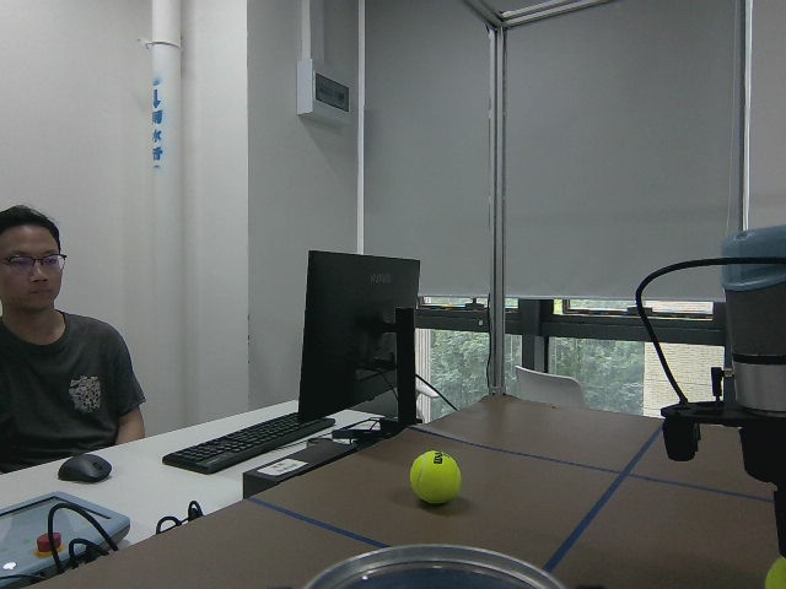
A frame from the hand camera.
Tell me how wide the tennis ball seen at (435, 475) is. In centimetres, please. Around 6.6 cm, I'd say.
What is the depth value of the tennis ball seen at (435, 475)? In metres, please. Roughly 0.740 m.
